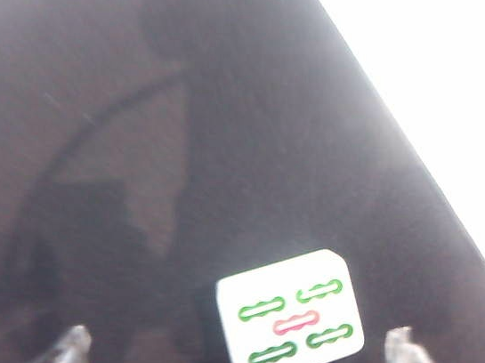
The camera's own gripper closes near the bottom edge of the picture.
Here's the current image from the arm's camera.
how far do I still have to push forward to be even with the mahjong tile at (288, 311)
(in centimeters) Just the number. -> 3
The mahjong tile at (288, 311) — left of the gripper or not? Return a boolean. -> false
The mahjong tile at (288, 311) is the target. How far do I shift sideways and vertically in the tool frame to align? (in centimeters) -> right: 1, down: 2
